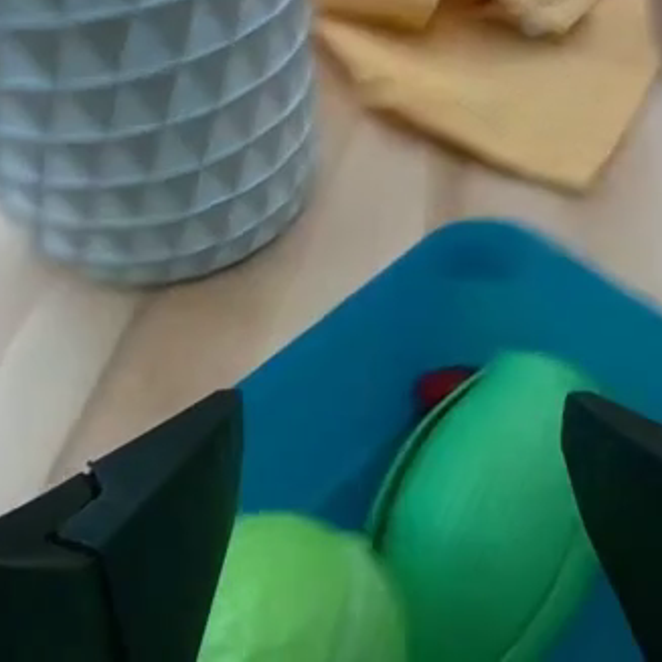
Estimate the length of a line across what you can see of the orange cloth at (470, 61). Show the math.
Physical size ≈ 16.7 cm
Endpoints: (341, 61), (656, 61)
Size in the image = 656 - 341 = 315 px
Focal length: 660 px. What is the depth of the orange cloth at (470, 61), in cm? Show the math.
Distance from the camera = focal length · physical size / size in the image = 660 · 16.7 / 315 = 35.0 cm
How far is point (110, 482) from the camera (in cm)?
7.1
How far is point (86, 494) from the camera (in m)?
0.069
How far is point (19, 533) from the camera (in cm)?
6.1
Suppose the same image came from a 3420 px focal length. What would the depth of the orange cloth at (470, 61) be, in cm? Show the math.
Distance from the camera = focal length · physical size / size in the image = 3420 · 16.7 / 315 = 181.3 cm
